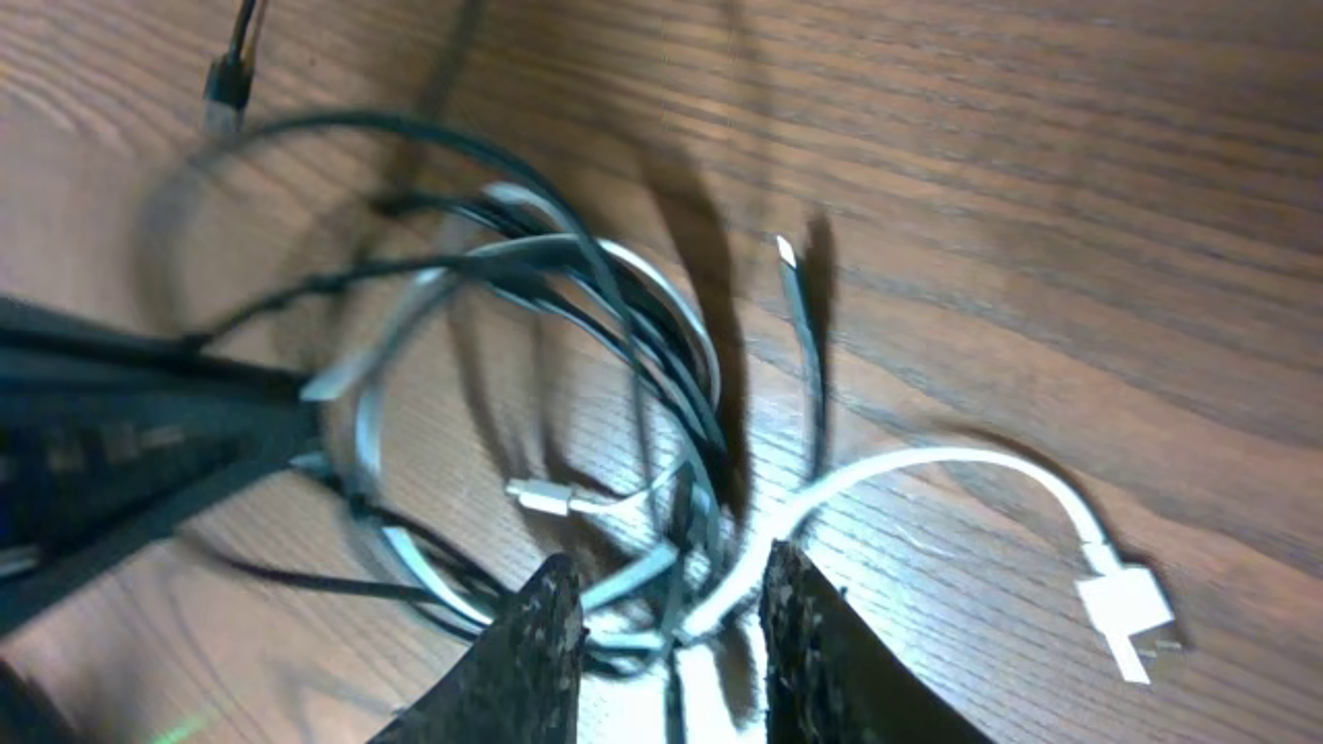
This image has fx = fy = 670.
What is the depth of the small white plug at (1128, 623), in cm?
15.8
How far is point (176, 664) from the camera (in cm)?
37.5
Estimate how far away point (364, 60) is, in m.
0.27
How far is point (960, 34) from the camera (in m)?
0.18
